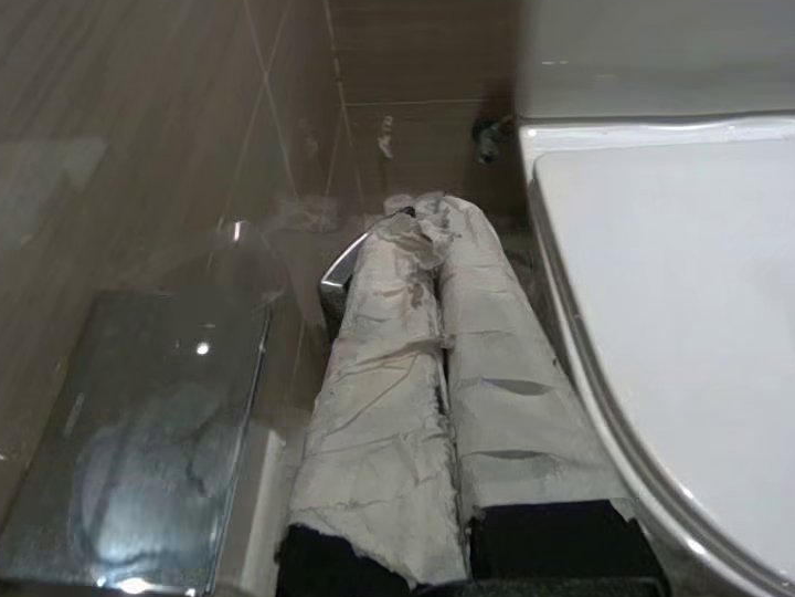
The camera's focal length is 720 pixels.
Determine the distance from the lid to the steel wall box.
Around 541 mm.
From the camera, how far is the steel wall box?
Around 355 mm.
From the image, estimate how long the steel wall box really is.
Around 161 mm.
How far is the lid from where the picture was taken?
Around 622 mm.
